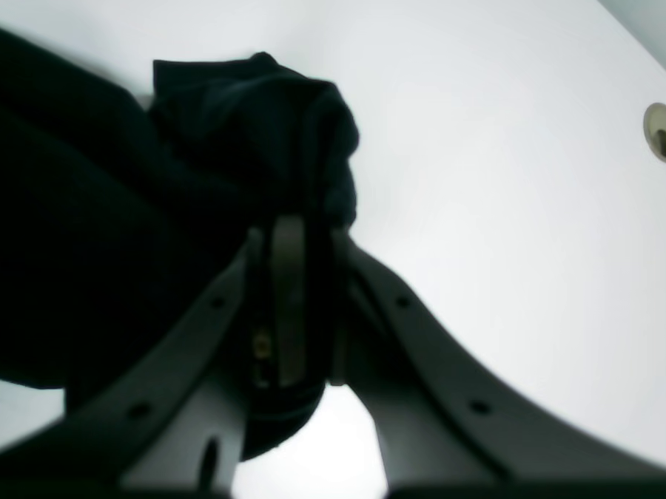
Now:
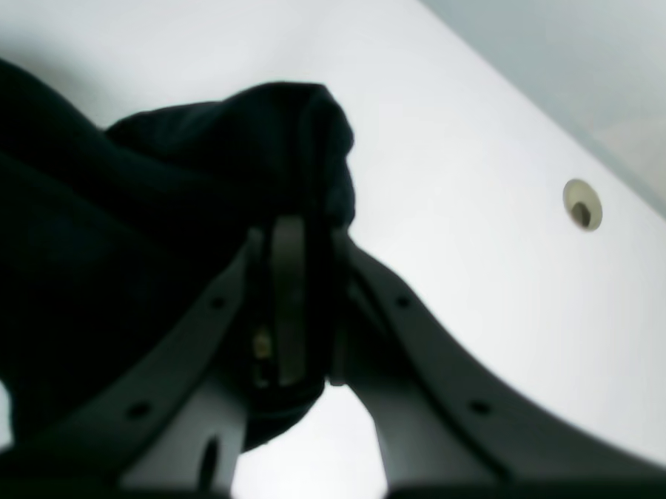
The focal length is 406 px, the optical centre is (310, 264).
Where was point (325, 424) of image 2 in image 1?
hidden
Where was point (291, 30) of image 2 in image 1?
out of view
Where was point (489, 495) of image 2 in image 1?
on the gripper
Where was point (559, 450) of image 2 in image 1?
on the gripper
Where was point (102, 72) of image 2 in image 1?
out of view
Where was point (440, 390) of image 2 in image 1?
on the gripper
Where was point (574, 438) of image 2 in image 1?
on the gripper
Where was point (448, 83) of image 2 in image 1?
out of view
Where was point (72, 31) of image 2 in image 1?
out of view
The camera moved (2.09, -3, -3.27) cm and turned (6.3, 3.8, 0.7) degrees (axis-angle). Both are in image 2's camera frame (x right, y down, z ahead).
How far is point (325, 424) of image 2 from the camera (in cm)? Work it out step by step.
In image 1: hidden, so can't triangulate
Depth ~ 30.9 cm
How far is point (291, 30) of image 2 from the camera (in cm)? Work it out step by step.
In image 1: out of view, so can't triangulate
Depth ~ 36.8 cm
